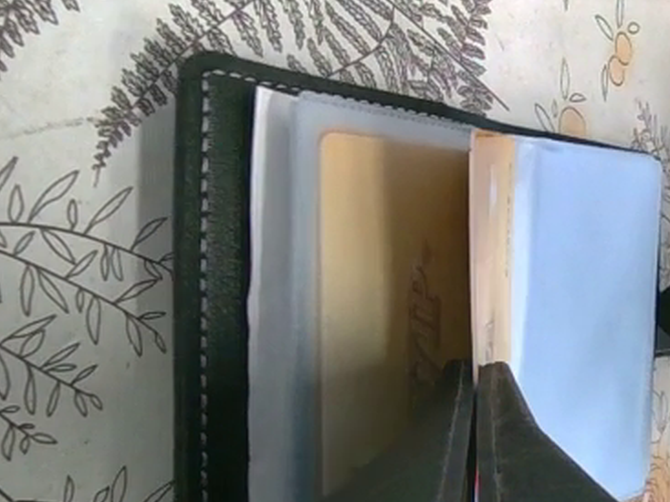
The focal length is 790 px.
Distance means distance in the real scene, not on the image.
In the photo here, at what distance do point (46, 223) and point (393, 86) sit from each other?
0.072 meters

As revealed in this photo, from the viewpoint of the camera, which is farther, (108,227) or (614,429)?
(614,429)

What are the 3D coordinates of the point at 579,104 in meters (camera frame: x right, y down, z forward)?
(0.065, -0.039, 0.204)

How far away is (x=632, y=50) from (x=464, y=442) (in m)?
0.163

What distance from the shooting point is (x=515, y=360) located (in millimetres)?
171

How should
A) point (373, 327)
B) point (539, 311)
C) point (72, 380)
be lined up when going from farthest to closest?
point (539, 311) > point (373, 327) > point (72, 380)

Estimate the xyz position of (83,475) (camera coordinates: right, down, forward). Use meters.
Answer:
(-0.036, 0.033, 0.123)

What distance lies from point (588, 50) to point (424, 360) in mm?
107

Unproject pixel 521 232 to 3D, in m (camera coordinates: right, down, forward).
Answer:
(0.042, -0.004, 0.171)

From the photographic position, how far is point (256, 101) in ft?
0.432

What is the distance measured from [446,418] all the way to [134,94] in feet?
0.221

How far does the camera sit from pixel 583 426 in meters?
0.191

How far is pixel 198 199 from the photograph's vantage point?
0.129 metres

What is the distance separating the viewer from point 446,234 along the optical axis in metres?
0.154

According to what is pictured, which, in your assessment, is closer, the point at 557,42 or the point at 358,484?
the point at 358,484

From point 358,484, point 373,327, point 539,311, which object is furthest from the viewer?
point 539,311

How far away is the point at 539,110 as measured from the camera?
0.192m

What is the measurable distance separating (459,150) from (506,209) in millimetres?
16

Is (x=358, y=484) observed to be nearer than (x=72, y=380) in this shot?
Yes

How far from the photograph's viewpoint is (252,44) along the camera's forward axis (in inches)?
5.50

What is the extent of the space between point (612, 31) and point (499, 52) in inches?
2.09

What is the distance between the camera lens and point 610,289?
19.5 centimetres

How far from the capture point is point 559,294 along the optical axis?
0.182m
